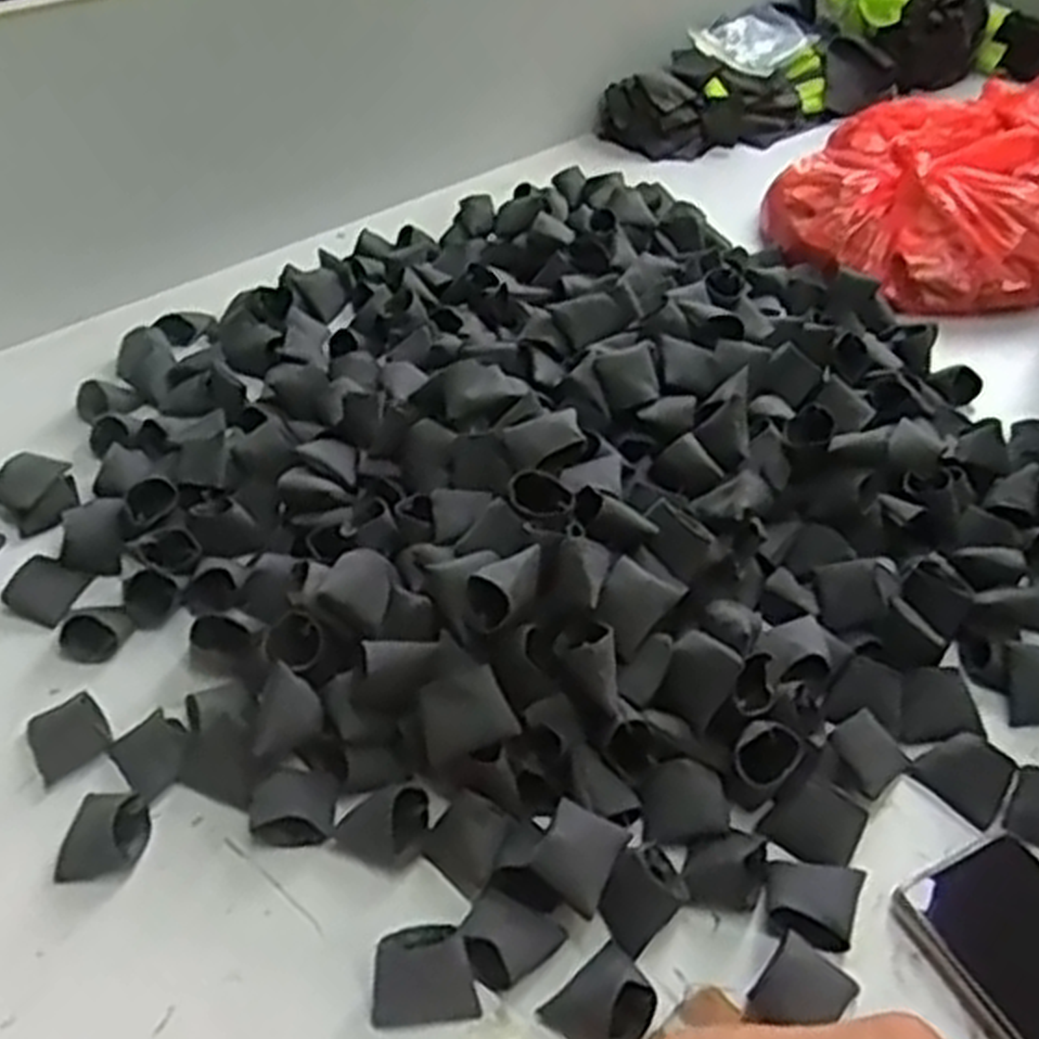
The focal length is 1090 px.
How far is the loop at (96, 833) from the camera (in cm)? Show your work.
Edges: (62, 841), (149, 841)
Actual size ≈ 4.1 cm
Apparent size = 149 - 62 = 87 px
Depth = focal length · actual size / apparent size = 1090 · 4.1 / 87 = 51.4 cm
